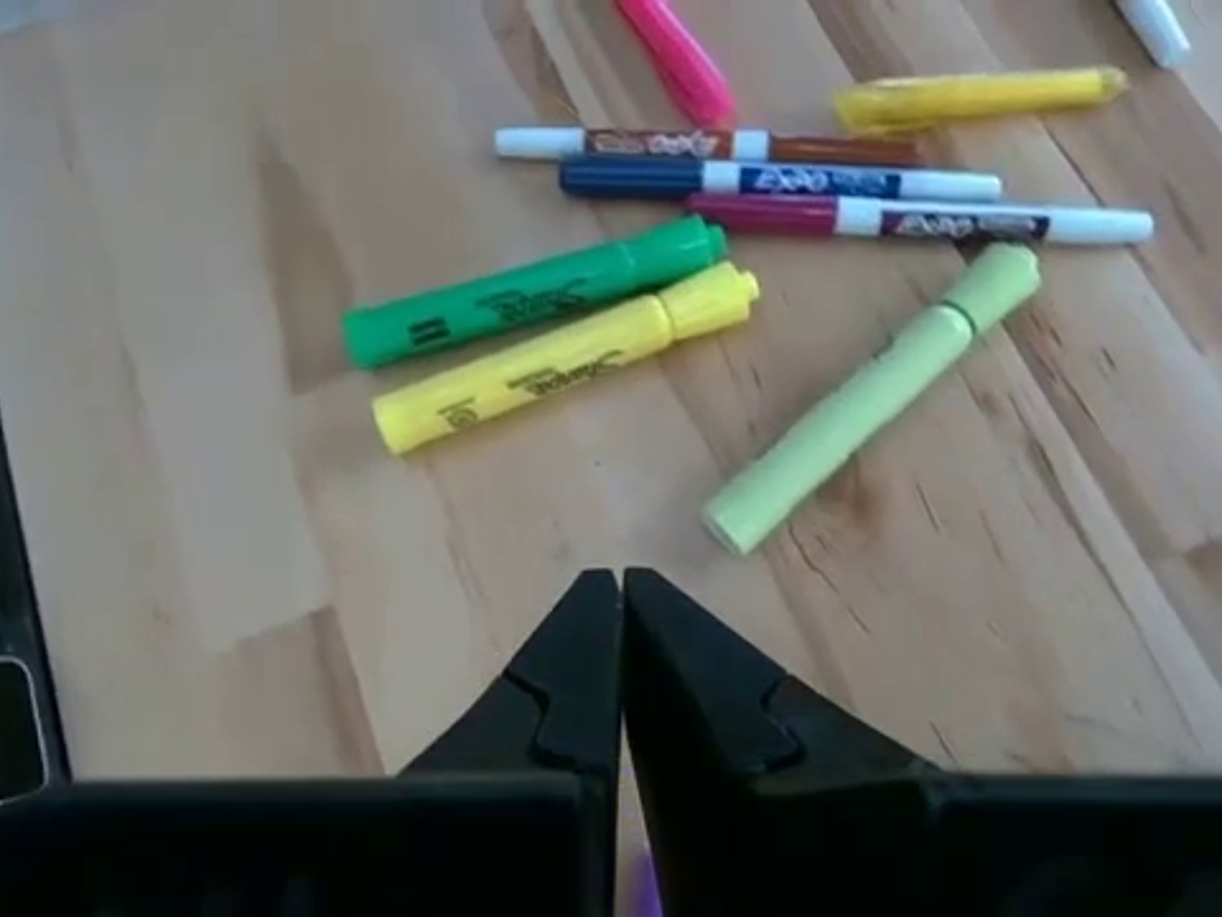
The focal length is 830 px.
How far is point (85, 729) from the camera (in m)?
0.26
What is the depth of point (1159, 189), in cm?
24.9
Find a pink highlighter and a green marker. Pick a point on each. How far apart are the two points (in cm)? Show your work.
Pink highlighter: at (688, 72), depth ≈ 27.4 cm
Green marker: at (579, 281), depth ≈ 25.2 cm
Gap across the image ≈ 8.4 cm
Depth gap = 27.4 − 25.2 = 2.2 cm
Distance = √(gap across the image² + depth gap²) = √(8.4² + 2.2²) = 8.7 cm
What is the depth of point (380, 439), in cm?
26.5
